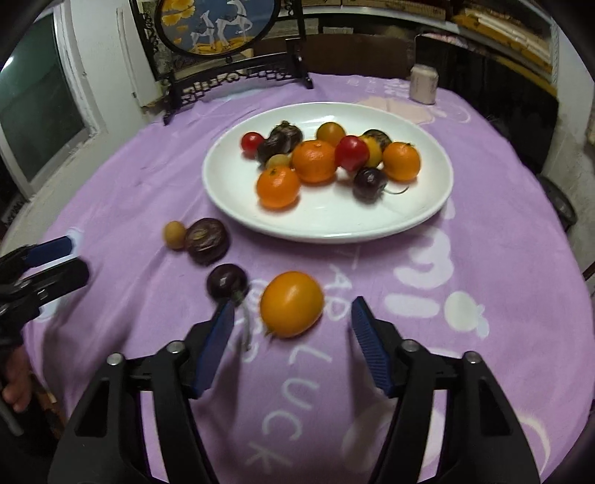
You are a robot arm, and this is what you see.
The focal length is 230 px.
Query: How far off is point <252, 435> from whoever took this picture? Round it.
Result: 10 centimeters
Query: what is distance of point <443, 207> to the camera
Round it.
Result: 18 centimeters
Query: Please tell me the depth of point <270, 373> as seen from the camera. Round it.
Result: 12 centimeters
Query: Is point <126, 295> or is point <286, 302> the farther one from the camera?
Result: point <126, 295>
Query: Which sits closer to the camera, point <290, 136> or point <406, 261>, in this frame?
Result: point <406, 261>
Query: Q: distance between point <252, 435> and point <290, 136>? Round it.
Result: 28 centimeters
